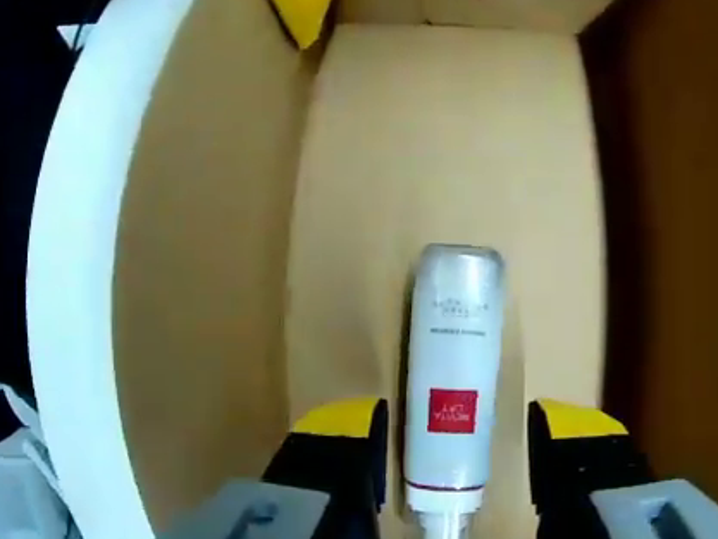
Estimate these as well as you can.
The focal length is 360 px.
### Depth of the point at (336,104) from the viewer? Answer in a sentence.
The camera's distance to the point at (336,104) comes out to 6.1 inches.

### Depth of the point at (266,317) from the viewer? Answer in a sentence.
The camera's distance to the point at (266,317) comes out to 5.3 inches.

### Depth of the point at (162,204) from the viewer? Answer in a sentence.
The camera's distance to the point at (162,204) comes out to 3.1 inches.

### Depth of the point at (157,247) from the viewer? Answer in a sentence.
The camera's distance to the point at (157,247) comes out to 3.1 inches.

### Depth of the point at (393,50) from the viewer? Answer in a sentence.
The camera's distance to the point at (393,50) comes out to 6.0 inches.

